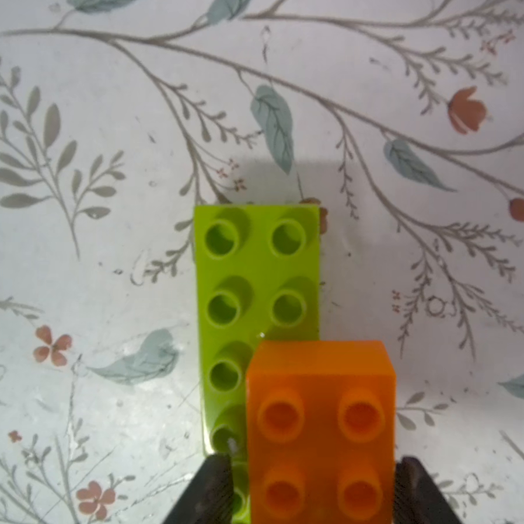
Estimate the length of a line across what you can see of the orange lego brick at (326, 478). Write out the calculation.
Real span ≈ 3.1 cm
Opposite edges: (249, 478), (393, 478)
Apparent span = 393 - 249 = 144 px
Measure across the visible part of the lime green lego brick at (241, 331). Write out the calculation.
Real span ≈ 3.1 cm
Opposite edges: (199, 332), (318, 330)
Apparent span = √((318 - 199)² + (332 - 330)²) = 119 px
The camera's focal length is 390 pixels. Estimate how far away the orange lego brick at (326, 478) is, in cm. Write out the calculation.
Distance = focal length · real span / apparent span = 390 · 3.1 / 144 = 8.4 cm
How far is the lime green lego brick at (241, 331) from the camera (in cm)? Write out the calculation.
Distance = focal length · real span / apparent span = 390 · 3.1 / 119 = 10.2 cm
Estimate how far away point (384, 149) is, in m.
0.11
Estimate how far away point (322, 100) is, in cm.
11.3
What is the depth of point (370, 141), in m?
0.11
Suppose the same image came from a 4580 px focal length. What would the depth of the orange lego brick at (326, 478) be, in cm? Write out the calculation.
Distance = focal length · real span / apparent span = 4580 · 3.1 / 144 = 98.6 cm
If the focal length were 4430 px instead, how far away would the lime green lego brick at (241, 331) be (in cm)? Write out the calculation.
Distance = focal length · real span / apparent span = 4430 · 3.1 / 119 = 115.4 cm
